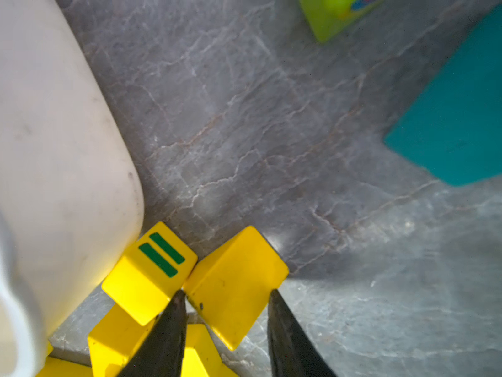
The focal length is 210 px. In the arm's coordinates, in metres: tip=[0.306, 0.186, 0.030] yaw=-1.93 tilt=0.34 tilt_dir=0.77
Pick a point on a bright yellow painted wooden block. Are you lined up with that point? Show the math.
Bright yellow painted wooden block: at (117, 335)
Spot straight below the gripper: (225, 304)
Offset right in the picture ≈ -0.067 m
Offset up in the picture ≈ -0.042 m
Picture right, in the arm's axes = (cos(yaw), sin(yaw)) = (cos(-1.93), sin(-1.93)) = (-0.352, -0.936)
Picture up, in the arm's axes = (-sin(yaw), cos(yaw)) = (0.936, -0.352)
Move = offset right · picture right + offset up · picture up = -0.067 · (-0.352, -0.936) + (-0.042) · (0.936, -0.352) = (-0.016, 0.077) m
Goal = tip + move = (0.306, 0.186) + (-0.016, 0.077) = (0.290, 0.263) m
Distance to move = √((-0.016)² + 0.077²) = 0.079 m
Lined up (within 0.02 m)? 0.079 ≥ 0.02, so no
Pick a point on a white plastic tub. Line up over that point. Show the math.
White plastic tub: at (25, 153)
Spot straight below the gripper: (225, 304)
Offset right in the picture ≈ -0.047 m
Offset up in the picture ≈ 0.067 m
Picture right, in the arm's axes = (cos(yaw), sin(yaw)) = (cos(-1.93), sin(-1.93)) = (-0.352, -0.936)
Picture up, in the arm's axes = (-sin(yaw), cos(yaw)) = (0.936, -0.352)
Move = offset right · picture right + offset up · picture up = -0.047 · (-0.352, -0.936) + 0.067 · (0.936, -0.352) = (0.079, 0.020) m
Goal = tip + move = (0.306, 0.186) + (0.079, 0.020) = (0.385, 0.206) m
Distance to move = √(0.079² + 0.020²) = 0.081 m
Lined up before the move (within 0.02 m)? 0.081 ≥ 0.02, so no
